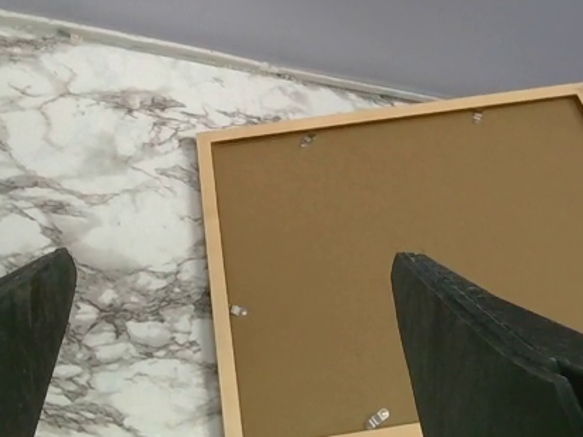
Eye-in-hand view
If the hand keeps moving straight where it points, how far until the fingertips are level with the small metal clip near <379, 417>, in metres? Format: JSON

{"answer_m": 0.076}

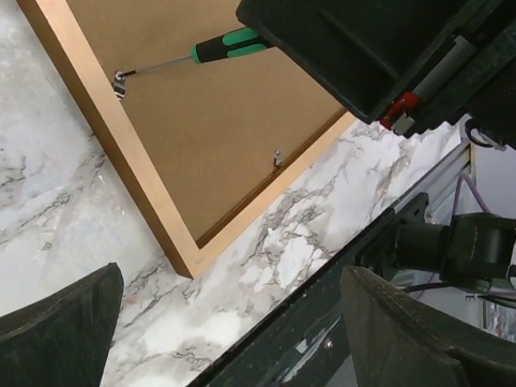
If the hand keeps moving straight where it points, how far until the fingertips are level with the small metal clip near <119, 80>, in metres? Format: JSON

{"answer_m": 0.142}

